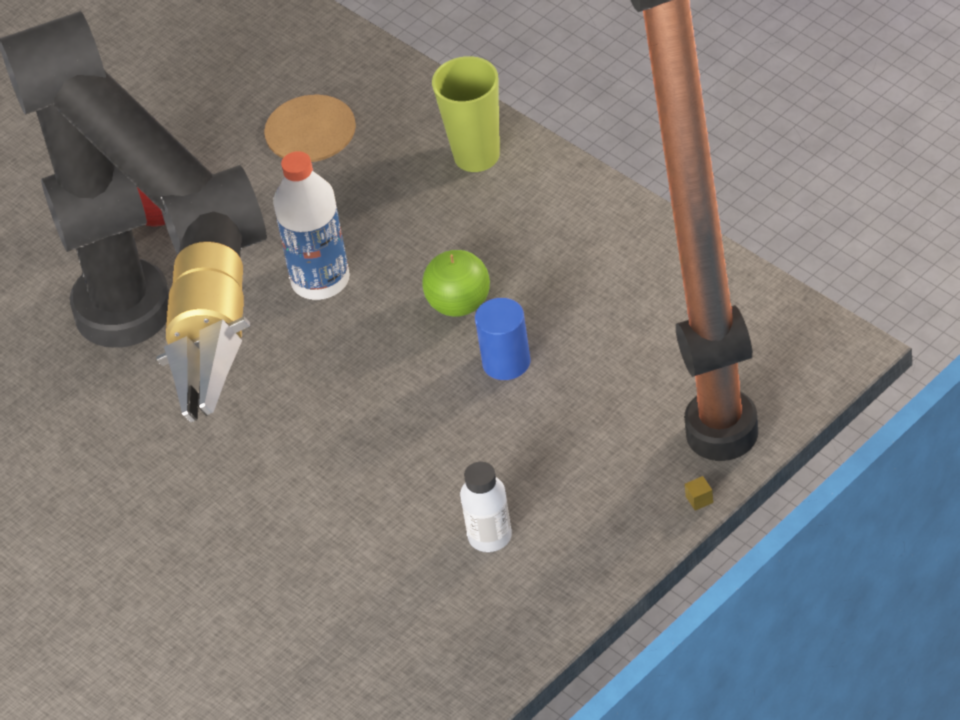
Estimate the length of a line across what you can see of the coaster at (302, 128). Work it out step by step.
True size ≈ 9.8 cm
Endpoints: (265, 128), (354, 128)
Size in the image = 354 - 265 = 89 px
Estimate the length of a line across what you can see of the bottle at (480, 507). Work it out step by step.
True size ≈ 4.3 cm
Endpoints: (463, 510), (506, 503)
Size in the image = √((506 - 463)² + (510 - 503)²) = 44 px
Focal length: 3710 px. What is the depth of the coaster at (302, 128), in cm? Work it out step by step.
Distance = focal length × true size / size in the image = 3710 × 9.8 / 89 = 408.5 cm
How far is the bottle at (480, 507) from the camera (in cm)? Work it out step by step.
Distance = focal length × true size / size in the image = 3710 × 4.3 / 44 = 362.6 cm
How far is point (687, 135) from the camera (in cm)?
340.4
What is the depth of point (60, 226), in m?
3.731
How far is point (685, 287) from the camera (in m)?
3.541
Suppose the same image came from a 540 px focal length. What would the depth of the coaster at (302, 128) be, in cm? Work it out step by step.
Distance = focal length × true size / size in the image = 540 × 9.8 / 89 = 59.5 cm
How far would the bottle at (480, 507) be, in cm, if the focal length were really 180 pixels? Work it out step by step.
Distance = focal length × true size / size in the image = 180 × 4.3 / 44 = 17.6 cm
